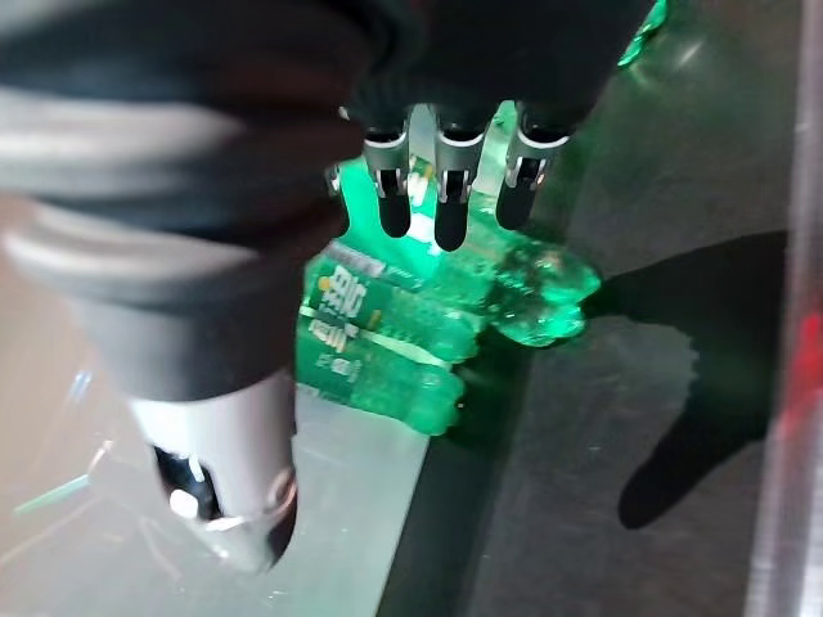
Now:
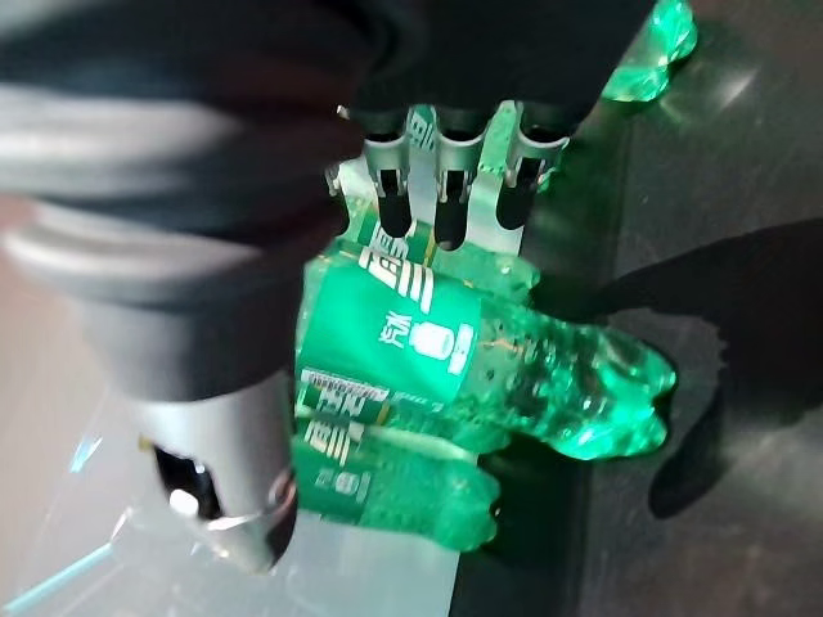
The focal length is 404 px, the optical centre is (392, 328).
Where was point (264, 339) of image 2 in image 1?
on the gripper
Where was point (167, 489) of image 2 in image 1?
on the gripper
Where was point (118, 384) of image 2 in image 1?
on the gripper
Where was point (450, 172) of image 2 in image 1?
on the gripper
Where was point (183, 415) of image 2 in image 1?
on the gripper
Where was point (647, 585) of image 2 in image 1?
[618, 364]
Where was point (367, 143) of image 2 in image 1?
on the gripper
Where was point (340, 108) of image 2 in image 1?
on the gripper
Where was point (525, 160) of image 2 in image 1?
on the gripper
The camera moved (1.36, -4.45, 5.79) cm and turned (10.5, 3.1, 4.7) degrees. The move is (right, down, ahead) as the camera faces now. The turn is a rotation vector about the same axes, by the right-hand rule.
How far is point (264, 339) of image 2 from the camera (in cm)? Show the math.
Match in image 1: it moves with the camera, so can't triangulate
Depth ~ 6.3 cm
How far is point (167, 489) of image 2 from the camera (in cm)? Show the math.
Match in image 1: it moves with the camera, so can't triangulate
Depth ~ 7.5 cm
